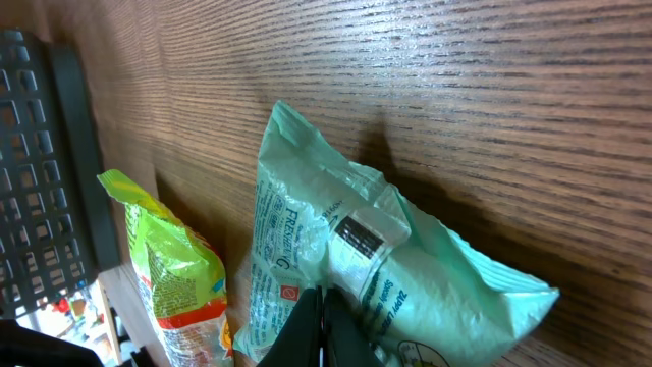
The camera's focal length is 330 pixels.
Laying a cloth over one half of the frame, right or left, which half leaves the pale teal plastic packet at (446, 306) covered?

right

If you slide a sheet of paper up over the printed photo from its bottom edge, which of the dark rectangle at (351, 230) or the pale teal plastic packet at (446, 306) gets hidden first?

the pale teal plastic packet

